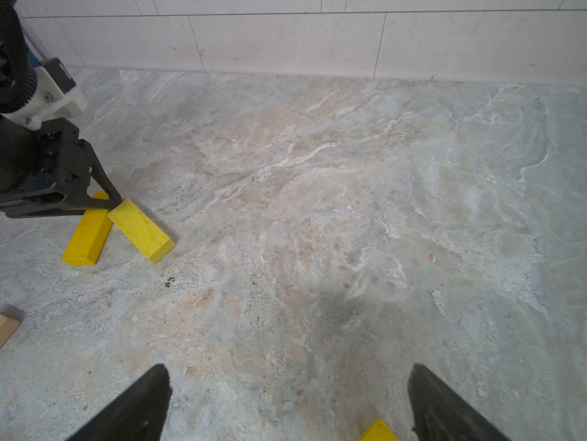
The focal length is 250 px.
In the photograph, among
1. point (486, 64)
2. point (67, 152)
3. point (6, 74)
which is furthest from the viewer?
point (486, 64)

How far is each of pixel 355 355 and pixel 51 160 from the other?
29.7cm

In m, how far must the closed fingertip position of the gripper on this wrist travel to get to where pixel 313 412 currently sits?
0.120

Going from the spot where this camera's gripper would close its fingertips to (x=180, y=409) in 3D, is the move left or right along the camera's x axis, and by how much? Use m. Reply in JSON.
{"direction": "left", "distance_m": 0.087}

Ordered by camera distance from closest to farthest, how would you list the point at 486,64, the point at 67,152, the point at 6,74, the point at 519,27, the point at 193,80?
the point at 6,74 → the point at 67,152 → the point at 519,27 → the point at 486,64 → the point at 193,80

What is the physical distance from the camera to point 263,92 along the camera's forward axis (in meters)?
0.428

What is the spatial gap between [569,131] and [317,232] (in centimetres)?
34.5

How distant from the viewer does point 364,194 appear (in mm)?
292

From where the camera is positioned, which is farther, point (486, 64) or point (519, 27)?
point (486, 64)

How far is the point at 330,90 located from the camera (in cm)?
41.4

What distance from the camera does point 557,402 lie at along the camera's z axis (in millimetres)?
177

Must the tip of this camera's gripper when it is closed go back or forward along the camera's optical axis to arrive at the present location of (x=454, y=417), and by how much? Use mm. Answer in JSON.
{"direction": "back", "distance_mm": 25}

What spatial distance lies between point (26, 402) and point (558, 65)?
2.418 ft

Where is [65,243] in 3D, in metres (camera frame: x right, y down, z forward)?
(-0.271, 0.026, 0.282)

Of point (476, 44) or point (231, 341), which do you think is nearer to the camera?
point (231, 341)

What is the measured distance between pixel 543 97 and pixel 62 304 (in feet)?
2.115

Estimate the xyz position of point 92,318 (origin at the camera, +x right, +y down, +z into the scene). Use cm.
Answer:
(-19.7, 9.0, 22.9)

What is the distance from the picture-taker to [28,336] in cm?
22.4

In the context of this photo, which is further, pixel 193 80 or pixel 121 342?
pixel 193 80

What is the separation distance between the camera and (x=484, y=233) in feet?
0.834

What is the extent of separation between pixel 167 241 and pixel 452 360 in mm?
280

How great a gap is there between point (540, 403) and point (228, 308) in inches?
9.76

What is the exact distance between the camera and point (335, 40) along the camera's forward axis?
0.414 metres

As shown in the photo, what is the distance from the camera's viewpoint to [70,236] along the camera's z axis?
0.942 ft

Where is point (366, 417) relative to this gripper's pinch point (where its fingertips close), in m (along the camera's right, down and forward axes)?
(0.056, 0.080, 0.084)

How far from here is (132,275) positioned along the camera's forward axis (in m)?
0.252

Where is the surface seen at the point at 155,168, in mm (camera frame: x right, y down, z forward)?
(-195, -67, 343)
